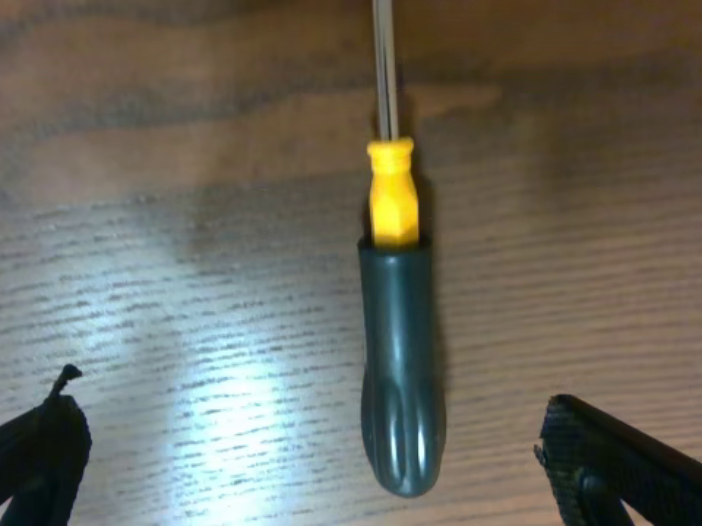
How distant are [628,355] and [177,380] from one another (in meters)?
0.13

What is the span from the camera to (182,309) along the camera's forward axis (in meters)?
0.13

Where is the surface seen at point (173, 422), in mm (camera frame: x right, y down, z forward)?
(-54, 49, 140)

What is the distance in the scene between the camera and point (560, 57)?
0.11 meters

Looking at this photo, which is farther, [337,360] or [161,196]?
[337,360]

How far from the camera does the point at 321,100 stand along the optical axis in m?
0.11

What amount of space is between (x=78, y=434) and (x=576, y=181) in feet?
0.42

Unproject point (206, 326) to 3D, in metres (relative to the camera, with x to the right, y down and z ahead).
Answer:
(-0.040, 0.018, 0.130)

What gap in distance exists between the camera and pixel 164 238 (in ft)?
0.39

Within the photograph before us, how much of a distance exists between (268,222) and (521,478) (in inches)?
4.65

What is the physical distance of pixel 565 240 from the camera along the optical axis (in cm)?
13.1

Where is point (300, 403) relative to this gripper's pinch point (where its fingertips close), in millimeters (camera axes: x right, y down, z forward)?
(-7, 8, 47)

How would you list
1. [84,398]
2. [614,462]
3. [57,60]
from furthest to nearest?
[84,398] > [57,60] > [614,462]

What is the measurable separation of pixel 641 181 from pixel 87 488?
18.6 centimetres

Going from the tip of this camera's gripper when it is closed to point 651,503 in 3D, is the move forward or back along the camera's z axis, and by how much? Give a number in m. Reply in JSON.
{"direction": "back", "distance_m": 0.027}

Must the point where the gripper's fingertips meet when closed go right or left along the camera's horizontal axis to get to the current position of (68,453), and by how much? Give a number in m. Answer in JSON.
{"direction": "left", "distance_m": 0.046}

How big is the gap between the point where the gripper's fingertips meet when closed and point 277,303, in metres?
0.04

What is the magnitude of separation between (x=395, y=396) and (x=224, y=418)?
0.06 m

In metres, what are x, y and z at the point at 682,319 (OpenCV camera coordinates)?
(0.094, 0.016, 0.143)

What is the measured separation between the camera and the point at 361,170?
119 mm

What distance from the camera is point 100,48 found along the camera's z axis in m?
0.10

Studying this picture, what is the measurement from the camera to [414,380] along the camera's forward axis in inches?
4.74

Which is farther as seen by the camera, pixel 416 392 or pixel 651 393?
pixel 651 393

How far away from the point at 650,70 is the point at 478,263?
60 millimetres

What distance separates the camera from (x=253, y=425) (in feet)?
0.47

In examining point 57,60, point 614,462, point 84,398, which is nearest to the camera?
point 614,462
